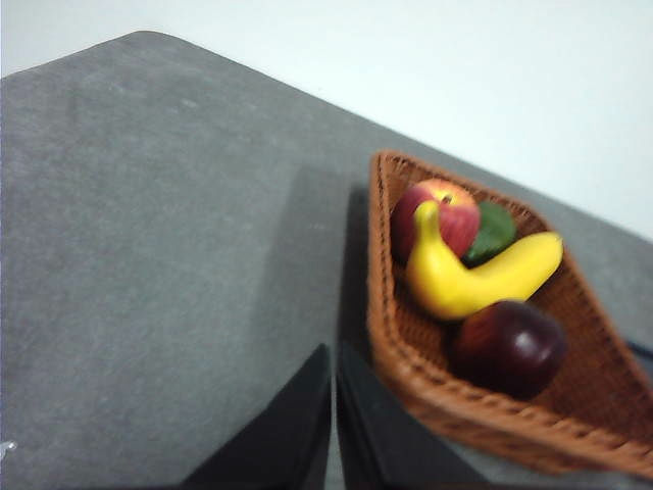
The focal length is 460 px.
Stitching this image onto the left end of a panorama, would the dark maroon plum sit nearer the stitch line than the far edge?
(a) yes (b) no
(a)
Should an alarm that triggers when the yellow banana is left of the gripper in the camera view stay silent?
(a) no (b) yes
(b)
